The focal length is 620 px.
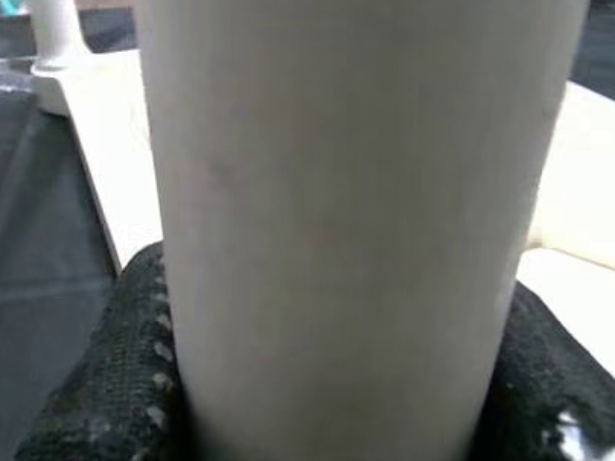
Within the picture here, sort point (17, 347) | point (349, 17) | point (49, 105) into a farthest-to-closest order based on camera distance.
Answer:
point (49, 105)
point (17, 347)
point (349, 17)

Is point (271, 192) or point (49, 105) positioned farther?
point (49, 105)

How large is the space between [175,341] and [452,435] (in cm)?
2.9

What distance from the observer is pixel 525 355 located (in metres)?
0.066

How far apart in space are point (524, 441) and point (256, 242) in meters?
0.033

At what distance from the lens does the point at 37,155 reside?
417 millimetres

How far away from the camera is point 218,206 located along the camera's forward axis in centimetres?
5.2

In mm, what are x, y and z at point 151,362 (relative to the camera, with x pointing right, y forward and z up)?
(-16, 61, -13)

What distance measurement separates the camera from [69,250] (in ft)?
1.101

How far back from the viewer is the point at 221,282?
0.053 meters

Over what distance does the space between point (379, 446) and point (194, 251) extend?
0.025m

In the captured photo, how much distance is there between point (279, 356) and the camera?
5.4 cm

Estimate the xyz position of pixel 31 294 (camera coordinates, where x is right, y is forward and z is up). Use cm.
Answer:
(-14.3, 30.8, -3.3)

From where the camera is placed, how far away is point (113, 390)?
0.189ft

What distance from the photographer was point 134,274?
73mm

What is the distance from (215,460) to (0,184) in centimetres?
37.9

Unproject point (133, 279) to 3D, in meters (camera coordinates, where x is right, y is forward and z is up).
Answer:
(-0.021, 0.072, -0.006)

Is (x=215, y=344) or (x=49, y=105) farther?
(x=49, y=105)

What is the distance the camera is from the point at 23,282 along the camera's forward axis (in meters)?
0.315

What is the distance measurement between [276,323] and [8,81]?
0.549 metres

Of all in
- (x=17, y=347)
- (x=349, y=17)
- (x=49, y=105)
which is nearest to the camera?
(x=349, y=17)

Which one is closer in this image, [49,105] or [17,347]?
[17,347]

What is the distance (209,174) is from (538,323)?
4.0cm
